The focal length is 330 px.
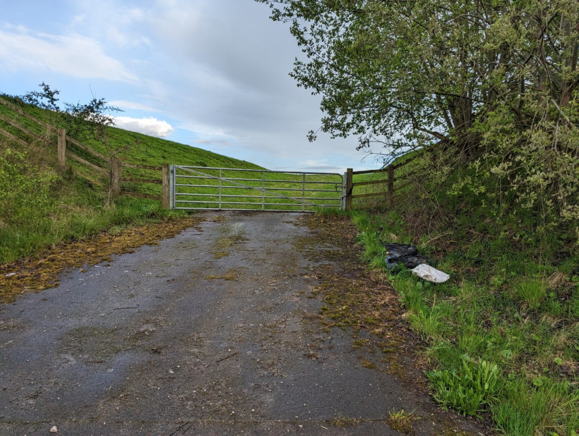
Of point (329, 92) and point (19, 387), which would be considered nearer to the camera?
point (19, 387)

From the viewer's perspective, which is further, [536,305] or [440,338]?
[536,305]

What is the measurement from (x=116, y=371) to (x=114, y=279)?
8.99 feet

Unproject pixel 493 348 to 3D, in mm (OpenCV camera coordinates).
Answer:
(2252, 1438, 3699)

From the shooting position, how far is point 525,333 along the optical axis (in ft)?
13.4

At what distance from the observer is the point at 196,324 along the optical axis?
13.6ft

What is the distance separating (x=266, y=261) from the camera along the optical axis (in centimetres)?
675

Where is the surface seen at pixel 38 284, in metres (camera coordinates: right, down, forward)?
(-3.90, 1.04, 5.20)

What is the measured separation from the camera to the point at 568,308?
175 inches

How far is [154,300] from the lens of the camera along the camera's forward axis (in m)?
4.82

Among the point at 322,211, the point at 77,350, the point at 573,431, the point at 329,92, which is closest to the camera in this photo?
the point at 573,431

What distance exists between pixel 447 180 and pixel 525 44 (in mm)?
3382

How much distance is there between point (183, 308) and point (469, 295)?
4089 mm

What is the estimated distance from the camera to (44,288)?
509 cm

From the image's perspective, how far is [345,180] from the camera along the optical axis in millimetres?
13195

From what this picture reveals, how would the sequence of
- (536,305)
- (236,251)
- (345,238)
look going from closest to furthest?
(536,305)
(236,251)
(345,238)

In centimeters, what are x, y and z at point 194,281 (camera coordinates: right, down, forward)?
(-159, 106, 557)

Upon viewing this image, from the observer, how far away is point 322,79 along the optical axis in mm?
10922

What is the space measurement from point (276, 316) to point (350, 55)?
823 centimetres

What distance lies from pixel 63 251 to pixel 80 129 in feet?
29.2

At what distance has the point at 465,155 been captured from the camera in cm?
767

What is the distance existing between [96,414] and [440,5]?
7376mm

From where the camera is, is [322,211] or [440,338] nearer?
[440,338]
